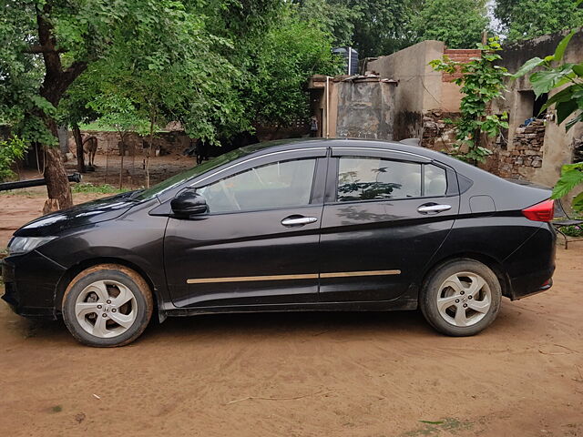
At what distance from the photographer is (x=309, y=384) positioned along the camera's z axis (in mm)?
4023

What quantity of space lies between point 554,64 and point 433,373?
7.56 meters

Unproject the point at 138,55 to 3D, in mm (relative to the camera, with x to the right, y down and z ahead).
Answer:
(-1935, -2061, 7371)

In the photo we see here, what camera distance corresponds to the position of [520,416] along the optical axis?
11.9 ft

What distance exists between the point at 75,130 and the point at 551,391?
738 inches

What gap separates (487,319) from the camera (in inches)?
193

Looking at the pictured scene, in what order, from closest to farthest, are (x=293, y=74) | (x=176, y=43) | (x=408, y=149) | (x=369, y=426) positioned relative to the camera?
(x=369, y=426)
(x=408, y=149)
(x=176, y=43)
(x=293, y=74)

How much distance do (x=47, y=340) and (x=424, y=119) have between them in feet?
31.4

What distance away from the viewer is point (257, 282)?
185 inches

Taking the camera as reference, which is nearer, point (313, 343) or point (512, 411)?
point (512, 411)

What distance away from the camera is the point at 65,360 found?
4398 millimetres

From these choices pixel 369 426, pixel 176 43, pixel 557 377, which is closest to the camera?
pixel 369 426

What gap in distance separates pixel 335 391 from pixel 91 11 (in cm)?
452

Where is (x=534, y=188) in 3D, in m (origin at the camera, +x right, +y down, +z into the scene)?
(2.11, -0.26, 5.09)

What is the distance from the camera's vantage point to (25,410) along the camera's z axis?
3645 mm

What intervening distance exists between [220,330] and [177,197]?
1.24 m

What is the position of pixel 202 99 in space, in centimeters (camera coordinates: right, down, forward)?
(-128, -172, 845)

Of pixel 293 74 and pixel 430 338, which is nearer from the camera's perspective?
pixel 430 338

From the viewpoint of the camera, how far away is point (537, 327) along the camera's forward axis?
5.20 m

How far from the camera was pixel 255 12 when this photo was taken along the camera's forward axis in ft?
39.0

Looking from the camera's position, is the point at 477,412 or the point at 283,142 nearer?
the point at 477,412

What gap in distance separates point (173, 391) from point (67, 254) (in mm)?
1445

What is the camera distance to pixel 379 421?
139 inches
